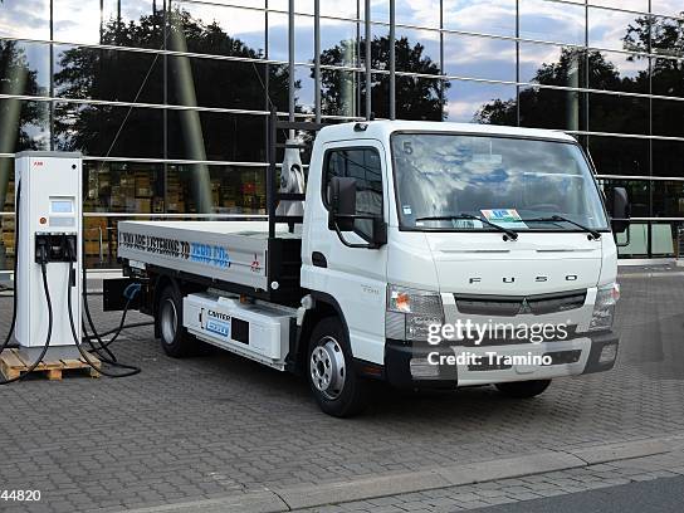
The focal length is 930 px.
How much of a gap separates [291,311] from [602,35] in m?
22.4

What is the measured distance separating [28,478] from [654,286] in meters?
19.1

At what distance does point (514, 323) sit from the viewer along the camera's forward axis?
7.16 meters

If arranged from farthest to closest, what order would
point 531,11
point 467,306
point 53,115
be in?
point 531,11 → point 53,115 → point 467,306

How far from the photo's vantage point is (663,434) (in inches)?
294

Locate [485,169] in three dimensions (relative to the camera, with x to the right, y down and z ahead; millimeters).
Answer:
(1181, -717, 7588)

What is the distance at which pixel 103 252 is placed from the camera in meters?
21.0

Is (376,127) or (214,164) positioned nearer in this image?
(376,127)

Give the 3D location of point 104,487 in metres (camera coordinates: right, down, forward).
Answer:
(-1.48, 1.44, 5.76)

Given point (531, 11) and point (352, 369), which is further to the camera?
point (531, 11)

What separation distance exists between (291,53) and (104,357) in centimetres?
621

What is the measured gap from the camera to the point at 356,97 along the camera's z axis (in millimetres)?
24625

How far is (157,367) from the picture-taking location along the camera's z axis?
10284 millimetres

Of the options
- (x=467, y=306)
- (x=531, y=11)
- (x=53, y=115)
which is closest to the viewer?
(x=467, y=306)

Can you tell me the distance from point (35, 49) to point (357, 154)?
1501 centimetres

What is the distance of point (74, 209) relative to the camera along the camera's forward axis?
31.1ft

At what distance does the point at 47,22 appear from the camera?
2062 cm

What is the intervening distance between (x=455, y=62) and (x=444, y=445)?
2014 cm

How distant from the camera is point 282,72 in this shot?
910 inches

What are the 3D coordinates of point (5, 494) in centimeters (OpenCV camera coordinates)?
(-201, 143, 554)

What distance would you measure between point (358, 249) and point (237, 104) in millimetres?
15872

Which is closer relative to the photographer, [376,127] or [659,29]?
[376,127]

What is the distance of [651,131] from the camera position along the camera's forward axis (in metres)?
28.5
